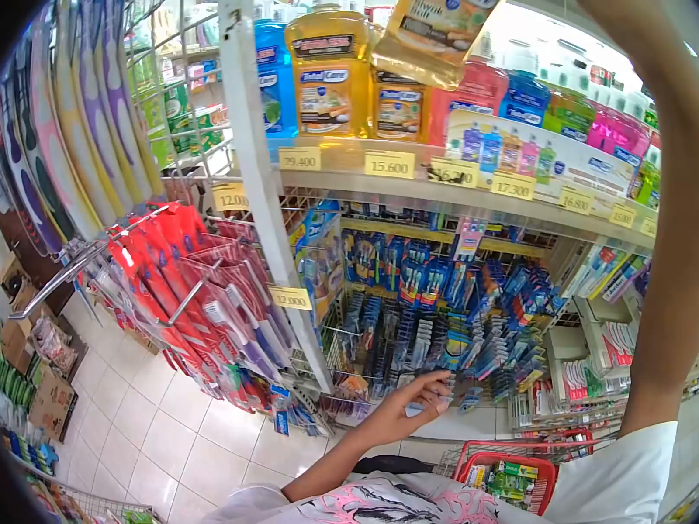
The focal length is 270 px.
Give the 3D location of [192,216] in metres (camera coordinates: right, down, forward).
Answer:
(-0.154, -0.044, 0.228)

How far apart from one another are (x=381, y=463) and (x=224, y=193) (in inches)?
26.01

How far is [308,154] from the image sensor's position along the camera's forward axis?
279mm

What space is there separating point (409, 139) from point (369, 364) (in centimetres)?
114.1

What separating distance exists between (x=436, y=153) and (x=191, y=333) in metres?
0.337

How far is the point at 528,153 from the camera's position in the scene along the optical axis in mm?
214

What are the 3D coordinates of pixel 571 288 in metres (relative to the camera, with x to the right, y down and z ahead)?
(0.507, 0.066, 0.460)

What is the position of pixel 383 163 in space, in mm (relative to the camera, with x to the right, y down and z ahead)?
(34, -102, 264)

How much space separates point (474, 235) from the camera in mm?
561

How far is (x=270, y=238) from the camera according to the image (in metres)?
0.237

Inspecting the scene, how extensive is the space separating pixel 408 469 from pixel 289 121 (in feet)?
2.501

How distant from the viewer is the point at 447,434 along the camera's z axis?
118.5 centimetres

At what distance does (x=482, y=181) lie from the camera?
24.4 centimetres

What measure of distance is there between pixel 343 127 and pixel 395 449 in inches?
62.93

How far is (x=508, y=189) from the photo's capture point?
0.241m

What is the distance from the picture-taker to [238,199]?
0.234 m

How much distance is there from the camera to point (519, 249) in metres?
0.716
